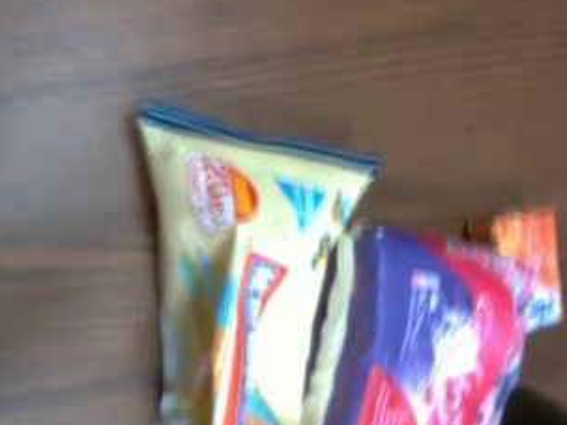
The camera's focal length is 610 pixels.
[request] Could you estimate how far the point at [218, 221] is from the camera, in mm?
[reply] 275
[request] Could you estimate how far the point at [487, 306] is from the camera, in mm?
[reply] 350
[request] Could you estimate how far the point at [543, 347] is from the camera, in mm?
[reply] 468
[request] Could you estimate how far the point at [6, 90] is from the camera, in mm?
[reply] 270
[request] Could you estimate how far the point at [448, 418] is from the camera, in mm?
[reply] 348
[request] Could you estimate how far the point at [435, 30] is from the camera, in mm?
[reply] 393
